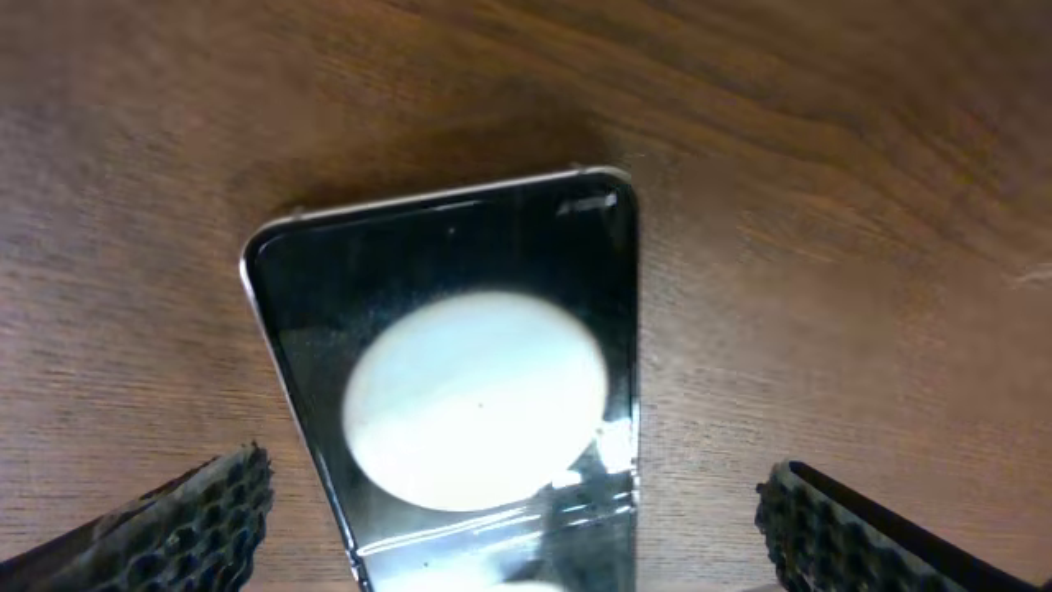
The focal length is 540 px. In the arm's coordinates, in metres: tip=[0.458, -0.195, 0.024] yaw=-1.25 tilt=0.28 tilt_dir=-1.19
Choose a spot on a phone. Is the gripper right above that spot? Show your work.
Phone: pixel (444, 298)
Spot straight below the gripper: (496, 418)
Offset right in the picture ≈ -0.010 m
Offset up in the picture ≈ 0.028 m
Picture right, in the arm's axes = (cos(yaw), sin(yaw)) = (cos(-1.25), sin(-1.25)) = (0.315, -0.949)
Picture up, in the arm's axes = (-sin(yaw), cos(yaw)) = (0.949, 0.315)
Move = offset right × picture right + offset up × picture up = -0.010 × (0.315, -0.949) + 0.028 × (0.949, 0.315) = (0.023, 0.018) m
Target = tip + move = (0.458, -0.195) + (0.023, 0.018) = (0.481, -0.177) m
Distance to move = √(0.023² + 0.018²) = 0.029 m
Lined up (within 0.02 m)? 0.029 ≥ 0.02, so no
